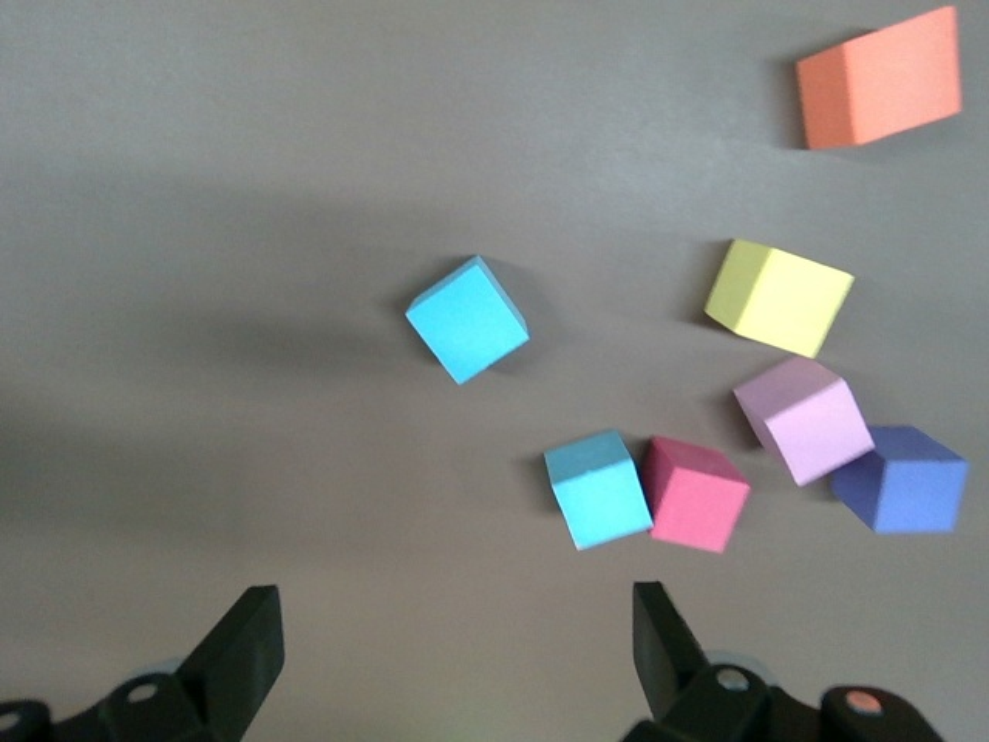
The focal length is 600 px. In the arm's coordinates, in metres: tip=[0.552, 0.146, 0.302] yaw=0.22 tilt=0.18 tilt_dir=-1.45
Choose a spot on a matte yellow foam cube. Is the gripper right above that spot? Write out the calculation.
Matte yellow foam cube: pixel (774, 297)
Going straight down, the gripper lands at: (484, 353)
Offset right in the picture ≈ 0.192 m
Offset up in the picture ≈ 0.035 m
Picture right, in the arm's axes = (cos(yaw), sin(yaw)) = (cos(0.22), sin(0.22)) = (0.976, 0.218)
Picture up, in the arm's axes = (-sin(yaw), cos(yaw)) = (-0.218, 0.976)
Move = offset right × picture right + offset up × picture up = 0.192 × (0.976, 0.218) + 0.035 × (-0.218, 0.976) = (0.180, 0.076) m
New position = tip + move = (0.552, 0.146) + (0.180, 0.076) = (0.732, 0.222) m
Length of the move = √(0.180² + 0.076²) = 0.195 m
Lined up (within 0.02 m)? 0.195 ≥ 0.02, so no
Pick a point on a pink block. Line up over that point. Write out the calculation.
Pink block: pixel (696, 490)
Going straight down, the gripper lands at: (484, 353)
Offset right in the picture ≈ 0.153 m
Offset up in the picture ≈ -0.109 m
Picture right, in the arm's axes = (cos(yaw), sin(yaw)) = (cos(0.22), sin(0.22)) = (0.976, 0.218)
Picture up, in the arm's axes = (-sin(yaw), cos(yaw)) = (-0.218, 0.976)
Move = offset right × picture right + offset up × picture up = 0.153 × (0.976, 0.218) + (-0.109) × (-0.218, 0.976) = (0.173, -0.073) m
New position = tip + move = (0.552, 0.146) + (0.173, -0.073) = (0.725, 0.073) m
Length of the move = √(0.173² + (-0.073)²) = 0.188 m
Lined up already (within 0.02 m)? 0.188 ≥ 0.02, so no
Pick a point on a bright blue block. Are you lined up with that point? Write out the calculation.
Bright blue block: pixel (904, 487)
Going straight down, the gripper lands at: (484, 353)
Offset right in the picture ≈ 0.305 m
Offset up in the picture ≈ -0.107 m
Picture right, in the arm's axes = (cos(yaw), sin(yaw)) = (cos(0.22), sin(0.22)) = (0.976, 0.218)
Picture up, in the arm's axes = (-sin(yaw), cos(yaw)) = (-0.218, 0.976)
Move = offset right × picture right + offset up × picture up = 0.305 × (0.976, 0.218) + (-0.107) × (-0.218, 0.976) = (0.321, -0.038) m
New position = tip + move = (0.552, 0.146) + (0.321, -0.038) = (0.873, 0.108) m
Length of the move = √(0.321² + (-0.038)²) = 0.323 m
Lined up (within 0.02 m)? 0.323 ≥ 0.02, so no
